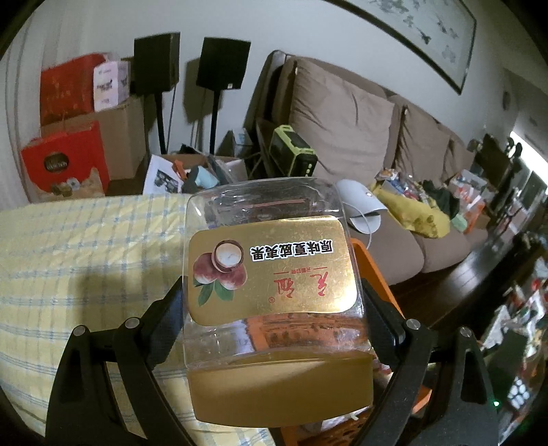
(1) Which is nearer to us in this shot, the spot at pixel (301, 199) or the spot at pixel (416, 169)?
Solution: spot at pixel (301, 199)
(2) Which is nearer to us in this shot, the spot at pixel (197, 127) or the spot at pixel (164, 373)?
Solution: spot at pixel (164, 373)
(3) Which is nearer to us in this shot, the spot at pixel (387, 233) or the spot at pixel (118, 324)?
Solution: spot at pixel (118, 324)
(4) how far is it the spot at pixel (164, 373) to the spot at pixel (387, 233)
Use m.
Solution: 0.762
(5) How far is the spot at pixel (301, 199) located from the spot at pixel (118, 324) (m)?
Solution: 0.226
